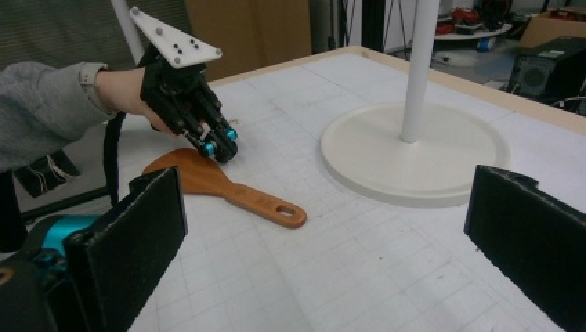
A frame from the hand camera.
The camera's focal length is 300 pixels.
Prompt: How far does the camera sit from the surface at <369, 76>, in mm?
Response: 564 mm.

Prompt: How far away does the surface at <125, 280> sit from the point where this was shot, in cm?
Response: 6.3 cm.

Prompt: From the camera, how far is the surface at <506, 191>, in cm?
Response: 7.4 cm.

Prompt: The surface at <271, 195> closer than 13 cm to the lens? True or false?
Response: False.

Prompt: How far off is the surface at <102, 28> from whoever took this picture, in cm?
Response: 242.5 cm.

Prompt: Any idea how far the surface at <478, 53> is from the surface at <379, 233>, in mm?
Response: 2827 mm.

